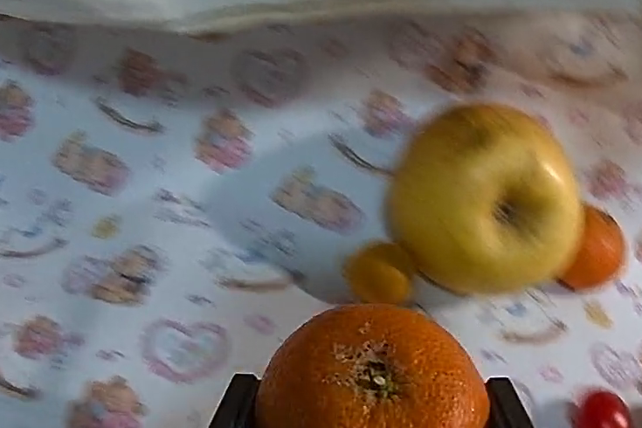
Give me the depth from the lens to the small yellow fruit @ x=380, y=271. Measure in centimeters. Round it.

23

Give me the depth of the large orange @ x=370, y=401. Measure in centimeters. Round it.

9

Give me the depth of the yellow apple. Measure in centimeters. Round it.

21

